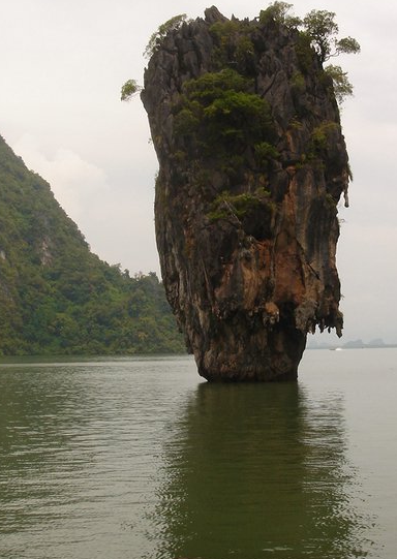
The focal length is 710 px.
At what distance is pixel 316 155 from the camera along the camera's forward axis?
1536 inches

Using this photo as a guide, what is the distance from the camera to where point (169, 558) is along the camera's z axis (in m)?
9.36

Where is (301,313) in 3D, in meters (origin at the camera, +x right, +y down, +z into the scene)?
(5.45, 1.81, 37.52)

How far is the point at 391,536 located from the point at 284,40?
35665mm

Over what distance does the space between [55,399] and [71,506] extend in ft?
70.4

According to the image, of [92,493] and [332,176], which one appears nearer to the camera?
[92,493]

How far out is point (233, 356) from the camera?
39.8 m

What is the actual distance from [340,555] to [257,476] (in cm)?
499

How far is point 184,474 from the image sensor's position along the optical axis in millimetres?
14642

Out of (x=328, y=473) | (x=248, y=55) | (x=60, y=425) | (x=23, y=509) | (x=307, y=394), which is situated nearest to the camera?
(x=23, y=509)

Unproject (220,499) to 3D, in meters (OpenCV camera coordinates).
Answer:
(0.39, 3.90, 12.45)

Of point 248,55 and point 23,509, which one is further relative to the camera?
point 248,55

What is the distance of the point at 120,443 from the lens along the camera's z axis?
19174mm

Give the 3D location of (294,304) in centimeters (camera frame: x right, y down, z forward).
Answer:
(515, 134, 3815)

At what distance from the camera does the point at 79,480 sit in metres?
14.3

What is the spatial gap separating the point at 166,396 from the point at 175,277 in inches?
439

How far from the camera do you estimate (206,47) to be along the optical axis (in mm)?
41666

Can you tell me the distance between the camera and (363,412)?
84.4 ft

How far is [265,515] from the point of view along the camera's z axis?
11318mm

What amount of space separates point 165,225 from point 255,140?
7817mm

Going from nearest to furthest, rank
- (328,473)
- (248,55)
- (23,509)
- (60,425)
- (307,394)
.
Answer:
(23,509), (328,473), (60,425), (307,394), (248,55)

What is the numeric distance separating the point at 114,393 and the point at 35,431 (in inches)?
583

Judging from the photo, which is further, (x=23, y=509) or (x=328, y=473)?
(x=328, y=473)
